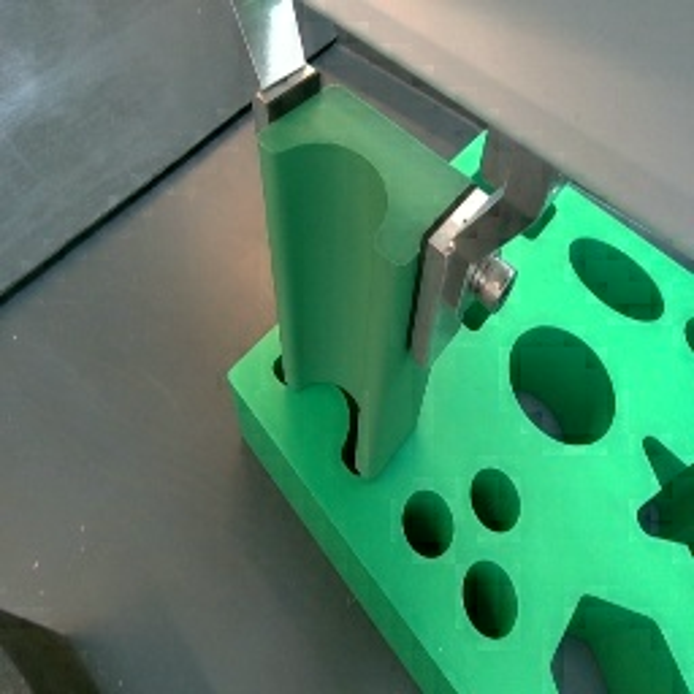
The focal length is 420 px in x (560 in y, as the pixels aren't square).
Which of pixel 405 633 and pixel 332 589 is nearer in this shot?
pixel 405 633

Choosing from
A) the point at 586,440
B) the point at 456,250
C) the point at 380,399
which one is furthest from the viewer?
the point at 586,440

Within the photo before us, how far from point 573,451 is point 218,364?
202 millimetres

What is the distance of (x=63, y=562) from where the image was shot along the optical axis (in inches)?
8.44

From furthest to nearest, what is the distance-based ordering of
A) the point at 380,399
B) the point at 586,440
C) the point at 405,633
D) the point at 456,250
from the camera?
the point at 586,440, the point at 405,633, the point at 380,399, the point at 456,250

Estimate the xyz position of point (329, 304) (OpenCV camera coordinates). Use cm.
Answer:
(-0.4, -1.3, 17.4)

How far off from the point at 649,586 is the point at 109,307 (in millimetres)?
318

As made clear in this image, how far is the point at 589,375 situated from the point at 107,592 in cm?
26.4

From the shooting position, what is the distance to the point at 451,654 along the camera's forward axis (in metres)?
0.16

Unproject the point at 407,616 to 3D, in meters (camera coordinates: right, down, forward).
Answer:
(0.027, 0.079, 0.164)

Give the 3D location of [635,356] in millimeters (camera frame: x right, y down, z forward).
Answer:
(156, 4, 221)

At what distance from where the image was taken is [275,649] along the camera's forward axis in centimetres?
20.1

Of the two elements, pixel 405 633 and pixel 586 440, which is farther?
pixel 586 440

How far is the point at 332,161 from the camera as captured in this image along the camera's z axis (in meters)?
0.14

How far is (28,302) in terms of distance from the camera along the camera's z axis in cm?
28.3

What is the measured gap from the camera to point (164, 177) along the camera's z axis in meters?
0.34

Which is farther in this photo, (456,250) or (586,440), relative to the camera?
(586,440)

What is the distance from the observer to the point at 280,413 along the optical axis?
7.86 inches

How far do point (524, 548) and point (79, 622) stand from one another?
20.9 centimetres

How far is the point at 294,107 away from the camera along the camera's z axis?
0.472ft

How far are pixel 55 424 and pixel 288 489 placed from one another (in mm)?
146

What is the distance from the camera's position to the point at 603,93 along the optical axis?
6.0cm
